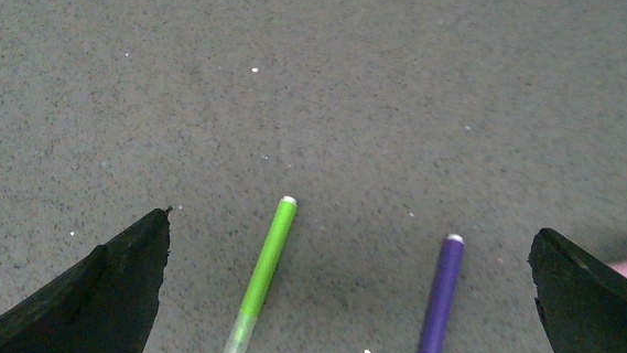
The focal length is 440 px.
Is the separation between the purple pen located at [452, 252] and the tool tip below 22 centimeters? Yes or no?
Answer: no
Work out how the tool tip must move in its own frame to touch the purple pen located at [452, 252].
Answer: 10.7 centimeters to the right / 18.8 centimeters down / 18.0 centimeters forward
